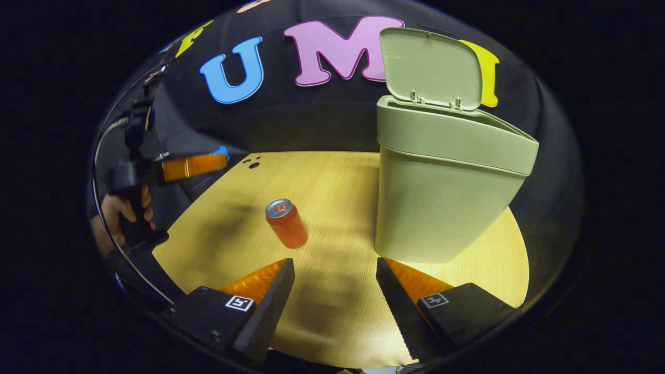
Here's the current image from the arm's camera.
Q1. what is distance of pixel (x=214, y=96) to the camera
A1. The depth is 420 millimeters.

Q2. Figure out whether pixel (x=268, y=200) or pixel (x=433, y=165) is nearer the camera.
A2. Pixel (x=433, y=165), I think.

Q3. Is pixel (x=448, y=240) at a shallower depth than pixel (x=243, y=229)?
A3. yes

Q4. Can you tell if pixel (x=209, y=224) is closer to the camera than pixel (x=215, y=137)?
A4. yes

